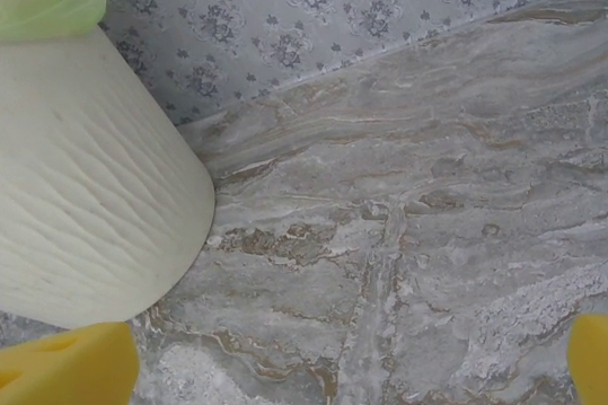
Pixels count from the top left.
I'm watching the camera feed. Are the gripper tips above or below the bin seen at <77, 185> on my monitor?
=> below
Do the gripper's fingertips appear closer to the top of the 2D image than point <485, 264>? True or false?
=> false
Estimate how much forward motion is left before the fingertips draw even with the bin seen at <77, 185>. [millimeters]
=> 208mm
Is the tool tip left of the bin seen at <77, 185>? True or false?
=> false
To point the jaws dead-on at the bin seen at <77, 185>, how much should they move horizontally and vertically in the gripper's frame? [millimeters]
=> 192mm to the left, then 68mm down
